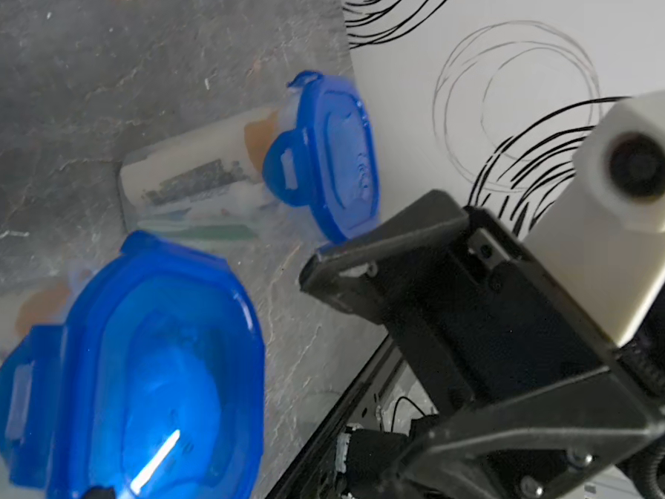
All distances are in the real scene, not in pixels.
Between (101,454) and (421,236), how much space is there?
0.144 metres

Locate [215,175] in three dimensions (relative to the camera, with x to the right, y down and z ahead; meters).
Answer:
(-0.065, -0.038, 0.263)

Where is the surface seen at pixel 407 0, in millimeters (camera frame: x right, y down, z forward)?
(98, -319, 688)

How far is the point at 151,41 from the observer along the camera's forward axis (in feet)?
1.101

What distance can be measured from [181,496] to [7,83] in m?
0.219

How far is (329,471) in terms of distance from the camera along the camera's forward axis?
0.497 meters

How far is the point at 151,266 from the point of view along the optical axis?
0.429 ft

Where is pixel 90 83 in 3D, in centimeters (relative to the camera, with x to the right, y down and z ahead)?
(-15.1, -9.7, 28.4)

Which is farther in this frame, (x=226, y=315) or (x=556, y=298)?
(x=556, y=298)

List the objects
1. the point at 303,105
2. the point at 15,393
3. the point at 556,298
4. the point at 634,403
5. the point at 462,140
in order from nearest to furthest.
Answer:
the point at 15,393 < the point at 634,403 < the point at 556,298 < the point at 303,105 < the point at 462,140

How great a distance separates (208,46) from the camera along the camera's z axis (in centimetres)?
39.7

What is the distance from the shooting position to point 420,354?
0.241m

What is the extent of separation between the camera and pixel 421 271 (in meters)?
0.238

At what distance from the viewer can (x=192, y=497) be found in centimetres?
13.8

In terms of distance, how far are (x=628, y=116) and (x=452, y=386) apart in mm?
118

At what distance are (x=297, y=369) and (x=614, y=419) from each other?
331 millimetres

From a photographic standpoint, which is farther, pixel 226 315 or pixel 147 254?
pixel 226 315

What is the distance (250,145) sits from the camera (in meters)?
0.249

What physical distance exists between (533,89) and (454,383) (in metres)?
0.533

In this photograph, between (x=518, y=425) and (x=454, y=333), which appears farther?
(x=454, y=333)

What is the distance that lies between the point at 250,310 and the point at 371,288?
75mm

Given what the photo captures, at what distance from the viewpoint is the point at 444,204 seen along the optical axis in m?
0.227

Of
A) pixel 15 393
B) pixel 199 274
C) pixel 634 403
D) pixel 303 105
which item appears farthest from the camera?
pixel 303 105
